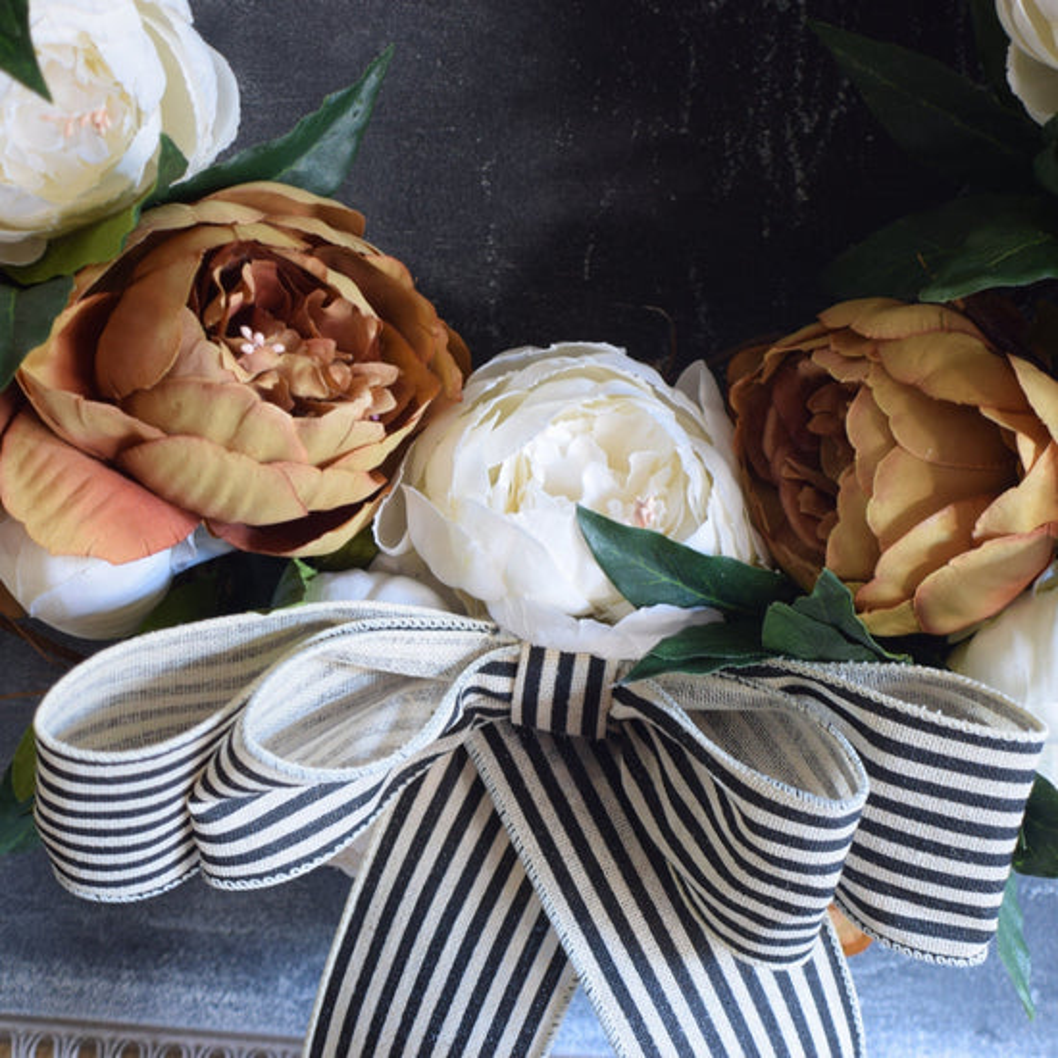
teleop here, will the cream peony bloom at (564, 464) fit between the pads at 20 cm open?
[A] No
[B] Yes
[B]
teleop here, will the ribbon knot at (562, 693) fit between the pads at 1 cm open?
[A] Yes
[B] No
[B]
How far is the cream peony bloom at (564, 464) from where the picture was taken?
[A] 28.7 cm
[B] 45.3 cm
[B]
Along the viewing direction, how far away is the bow loop at (926, 797)?
[A] 43.8 cm
[B] 84.1 cm
[C] 161.2 cm
[D] 22.9 cm
[A]
